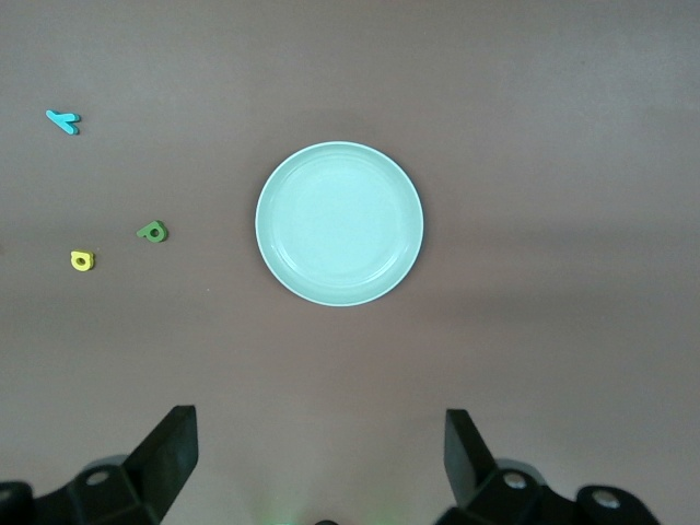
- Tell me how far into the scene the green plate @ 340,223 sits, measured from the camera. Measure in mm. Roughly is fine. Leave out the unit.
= 519
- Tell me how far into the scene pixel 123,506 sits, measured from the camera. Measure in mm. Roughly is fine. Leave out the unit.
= 95
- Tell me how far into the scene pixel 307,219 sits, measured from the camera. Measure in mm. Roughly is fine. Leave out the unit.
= 517
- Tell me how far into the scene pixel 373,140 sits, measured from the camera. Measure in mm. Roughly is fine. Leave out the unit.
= 495
